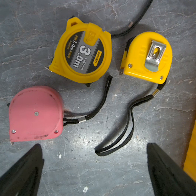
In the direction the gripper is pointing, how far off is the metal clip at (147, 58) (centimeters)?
Approx. 7.8 cm.
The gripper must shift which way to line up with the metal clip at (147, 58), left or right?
Right.
